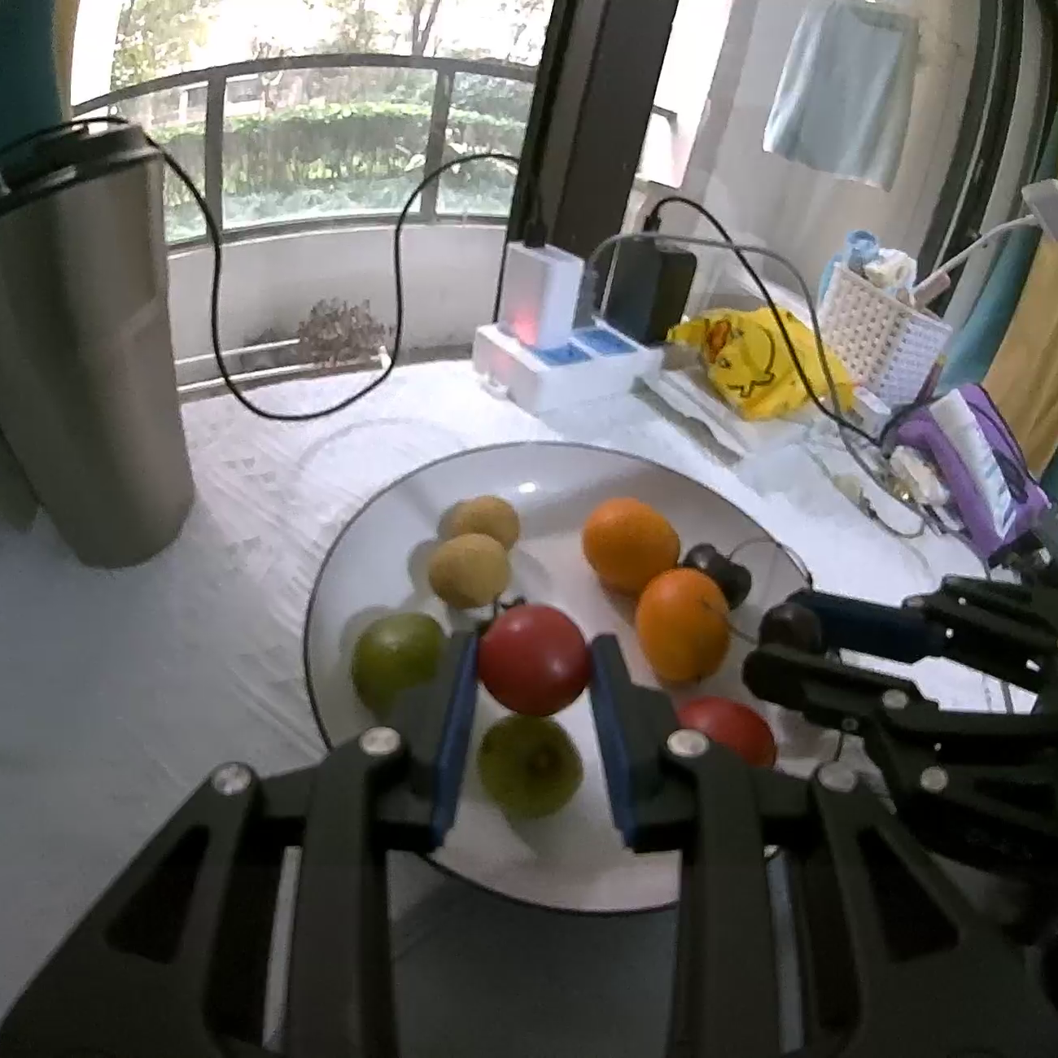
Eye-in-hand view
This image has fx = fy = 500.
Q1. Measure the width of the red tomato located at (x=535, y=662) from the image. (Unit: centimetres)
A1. ~2.6 centimetres

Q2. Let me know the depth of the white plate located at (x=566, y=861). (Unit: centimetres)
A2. ~10.9 centimetres

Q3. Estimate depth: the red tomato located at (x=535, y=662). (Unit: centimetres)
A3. ~10.8 centimetres

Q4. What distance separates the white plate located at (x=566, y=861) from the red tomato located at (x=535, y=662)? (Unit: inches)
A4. ~2.3 inches

